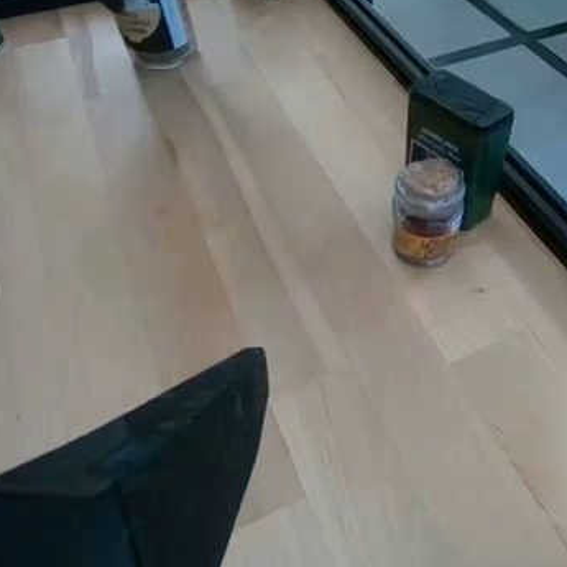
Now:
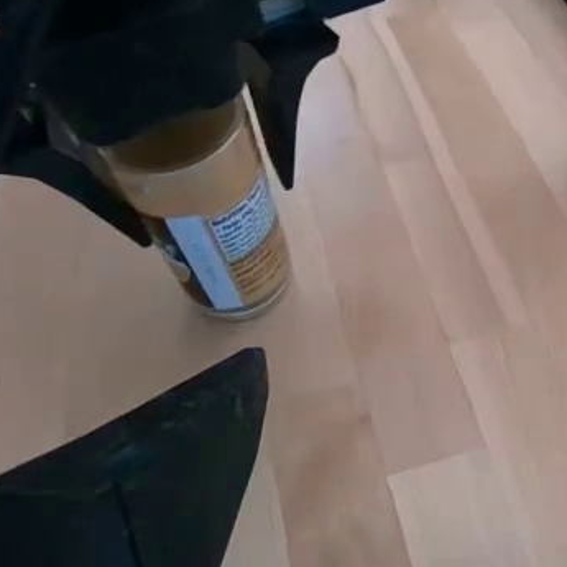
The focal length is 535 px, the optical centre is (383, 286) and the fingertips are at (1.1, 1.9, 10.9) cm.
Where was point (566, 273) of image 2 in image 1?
[381, 313]
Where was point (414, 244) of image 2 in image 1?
[235, 305]
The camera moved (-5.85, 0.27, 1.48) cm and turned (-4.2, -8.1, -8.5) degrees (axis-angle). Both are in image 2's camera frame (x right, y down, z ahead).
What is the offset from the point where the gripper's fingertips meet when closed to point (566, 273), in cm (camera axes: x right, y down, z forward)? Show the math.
Same point in image 1: (381, 313)
Lens distortion: small
Without the rotation = (381, 313) rotated by (4.2, 8.1, 8.5) degrees = (456, 279)
Shift in x = 456 − 566 = -110 px
Pixels from centre = 456 − 383 = 73 px
Depth = (focal length × move right − pixels from centre × move ahead) ÷ shift = (535 × (-5.85) − 73 × 1.48) ÷ (-110) = (-3129.75 − 108.04) ÷ (-110) = -3237.79 ÷ (-110) = 29.4 cm
Right of the camera = (x − centre x) × depth ÷ focal length = (566 − 383) × 29.4 ÷ 535 = 10.1 cm
Down from the camera = (y − centre y) × depth ÷ focal length = (273 − 286) × 29.4 ÷ 535 = -0.7 cm
From the fingertips = (right, down, depth) − fingertips = (10.1, -0.7, 29.4) − (1.1, 1.9, 10.9) = (9.0, -2.6, 18.5) cm
Between the fingers? no
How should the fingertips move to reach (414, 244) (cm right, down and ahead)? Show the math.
Same point in image 1: (235, 305)
Lens distortion: small
Without the rotation = (235, 305) rotated by (4.2, 8.1, 8.5) degrees = (315, 250)
Shift in x = 315 − 414 = -99 px
Pixels from centre = 315 − 383 = -68 px
Depth = (focal length × move right − pixels from centre × move ahead) ÷ shift = (535 × (-5.85) − (-68) × 1.48) ÷ (-99) = (-3129.75 − (-100.64)) ÷ (-99) = -3029.11 ÷ (-99) = 30.6 cm
Right of the camera = (x − centre x) × depth ÷ focal length = (414 − 383) × 30.6 ÷ 535 = 1.8 cm
Down from the camera = (y − centre y) × depth ÷ focal length = (244 − 286) × 30.6 ÷ 535 = -2.4 cm
From the fingertips = (right, down, depth) − fingertips = (1.8, -2.4, 30.6) − (1.1, 1.9, 10.9) = (0.7, -4.3, 19.7) cm
Between the fingers? no
